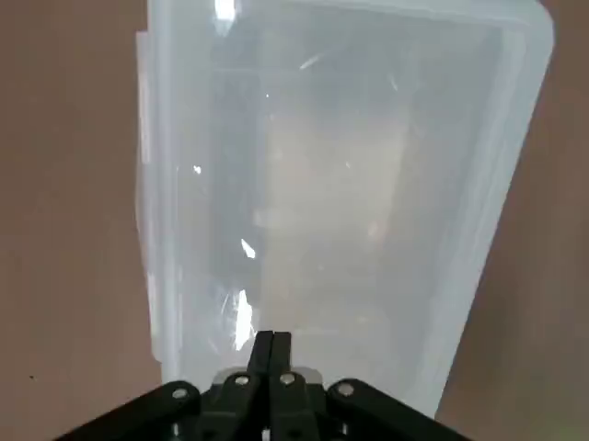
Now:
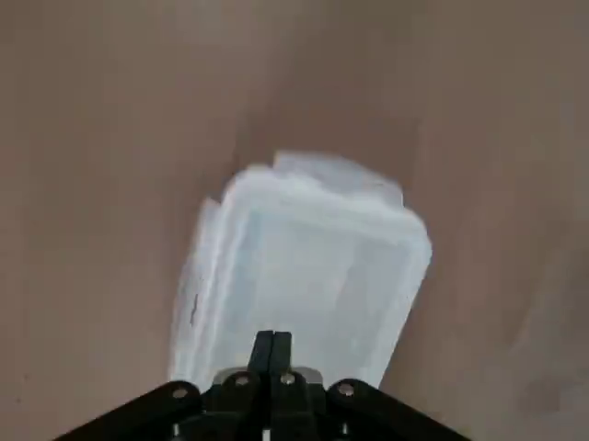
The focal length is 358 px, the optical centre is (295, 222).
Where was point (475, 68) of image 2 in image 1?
out of view
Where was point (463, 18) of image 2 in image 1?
out of view
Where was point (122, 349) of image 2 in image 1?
[128, 309]
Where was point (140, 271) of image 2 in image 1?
[125, 207]
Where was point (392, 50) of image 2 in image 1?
out of view
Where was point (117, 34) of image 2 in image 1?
out of view
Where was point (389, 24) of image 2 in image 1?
out of view
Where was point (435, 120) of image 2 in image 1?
out of view
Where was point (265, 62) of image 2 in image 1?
out of view
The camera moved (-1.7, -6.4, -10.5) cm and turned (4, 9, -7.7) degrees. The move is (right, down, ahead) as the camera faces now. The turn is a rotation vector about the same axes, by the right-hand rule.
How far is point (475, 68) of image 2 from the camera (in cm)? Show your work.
Match in image 1: out of view, so can't triangulate
Depth ≈ 33.6 cm
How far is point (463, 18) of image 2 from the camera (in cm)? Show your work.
Match in image 1: out of view, so can't triangulate
Depth ≈ 32.2 cm
